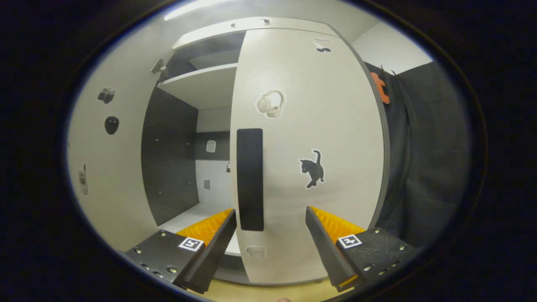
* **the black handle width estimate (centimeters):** 2.9
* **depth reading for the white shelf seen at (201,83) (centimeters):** 27.8
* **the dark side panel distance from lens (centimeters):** 30.6
